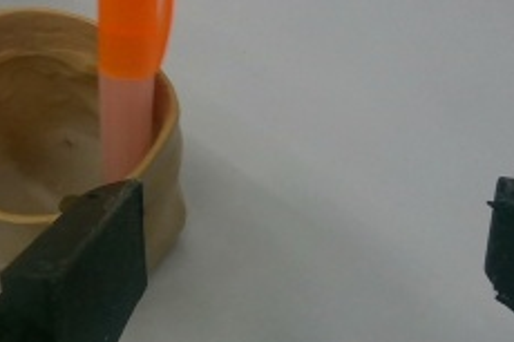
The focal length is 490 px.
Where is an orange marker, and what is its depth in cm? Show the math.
Position in the image: (130, 34)
Endpoints: (99, 46), (166, 46)
Apparent size = 166 - 99 = 67 px
Actual size ≈ 1.6 cm
Depth = focal length × actual size / apparent size = 490 × 1.6 / 67 = 11.7 cm
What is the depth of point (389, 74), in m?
0.262
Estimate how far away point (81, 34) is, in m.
0.149
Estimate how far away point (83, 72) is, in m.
0.160
